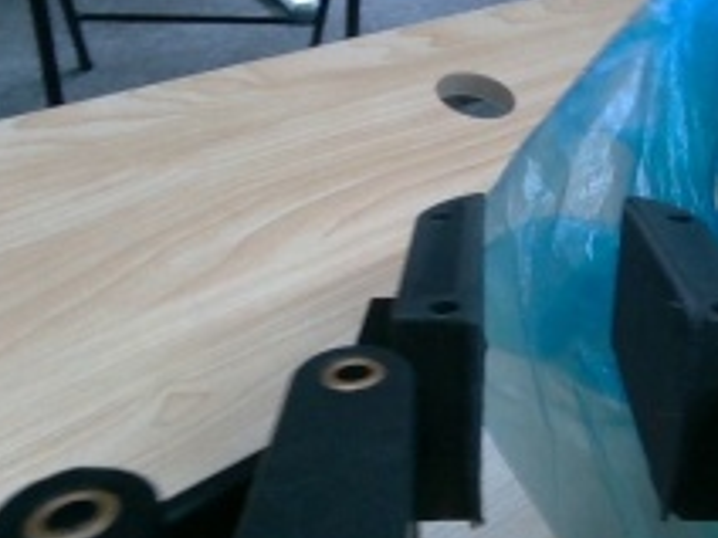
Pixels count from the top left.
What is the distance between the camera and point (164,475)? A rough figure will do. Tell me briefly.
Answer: 0.26 metres or so.
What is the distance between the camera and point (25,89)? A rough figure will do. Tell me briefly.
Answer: 1.41 metres or so.
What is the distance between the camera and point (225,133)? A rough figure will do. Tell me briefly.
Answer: 0.39 metres or so.
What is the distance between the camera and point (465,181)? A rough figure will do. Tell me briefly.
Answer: 0.39 metres or so.
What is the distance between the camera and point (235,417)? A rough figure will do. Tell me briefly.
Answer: 0.28 metres or so.
